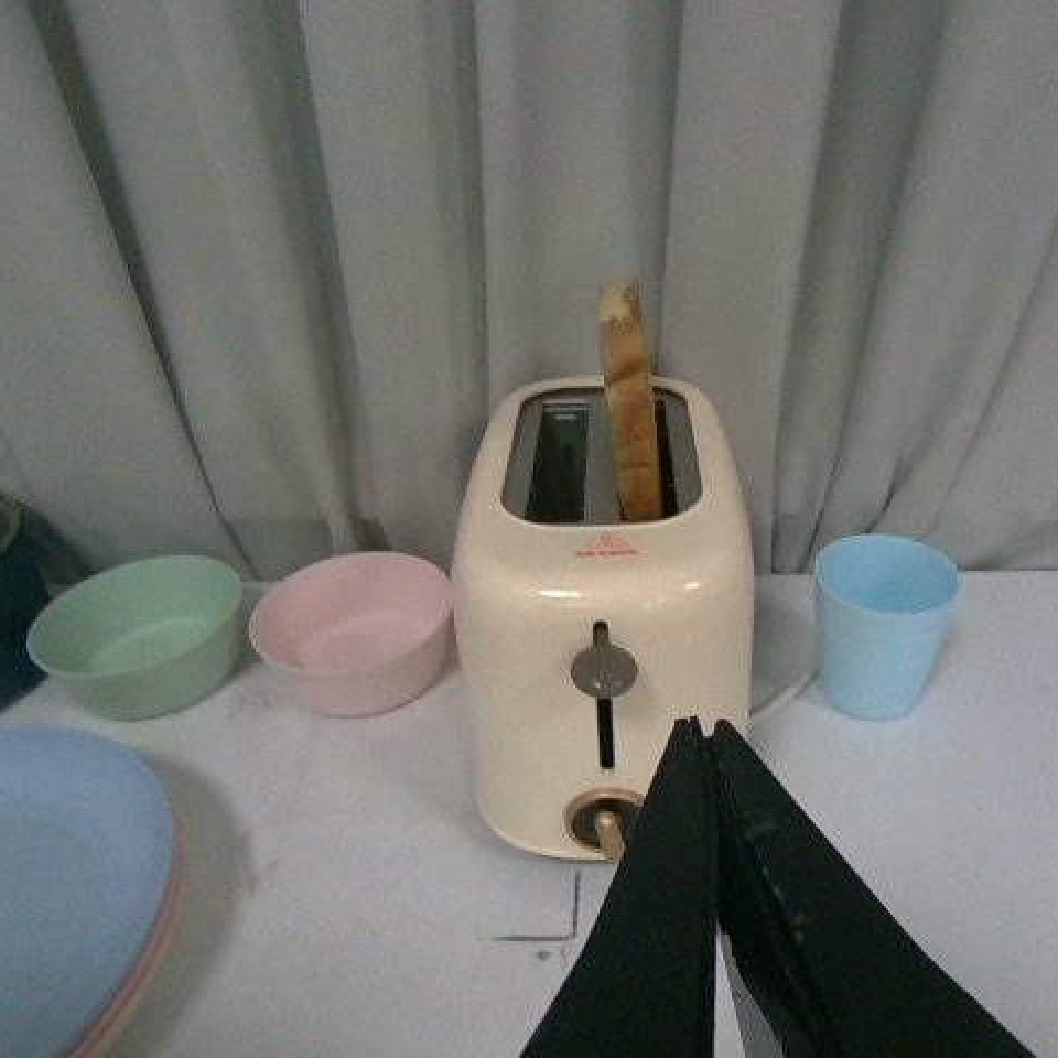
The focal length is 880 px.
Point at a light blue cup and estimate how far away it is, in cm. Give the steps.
Position in the image: (887, 589)
Edge pixels: (887, 536), (887, 717)
Span in pixels = 717 - 536 = 181 px
Physical span: about 10.2 cm
Depth = focal length * physical span / span in pixels = 880 * 10.2 / 181 = 49.6 cm
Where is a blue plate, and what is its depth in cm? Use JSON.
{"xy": [29, 832], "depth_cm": 43.2}
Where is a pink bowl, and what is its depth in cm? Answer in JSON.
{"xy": [353, 633], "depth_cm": 56.8}
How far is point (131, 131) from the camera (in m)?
0.442
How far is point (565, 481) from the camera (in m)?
0.468
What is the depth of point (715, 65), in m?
0.403
